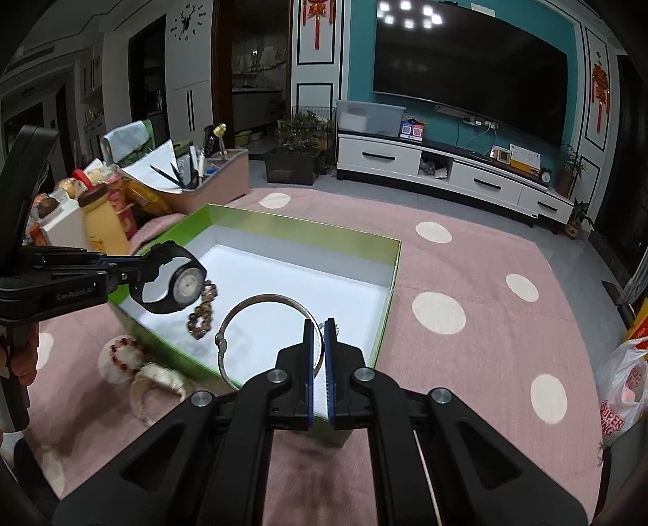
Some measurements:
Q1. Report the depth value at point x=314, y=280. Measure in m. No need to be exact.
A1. 0.32 m

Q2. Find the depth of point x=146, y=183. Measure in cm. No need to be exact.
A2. 35 cm

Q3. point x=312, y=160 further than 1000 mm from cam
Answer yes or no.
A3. yes

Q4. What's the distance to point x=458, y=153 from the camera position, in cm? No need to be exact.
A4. 143 cm

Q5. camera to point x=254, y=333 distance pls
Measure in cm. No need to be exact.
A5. 25 cm

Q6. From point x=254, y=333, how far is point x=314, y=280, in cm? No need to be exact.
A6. 11 cm

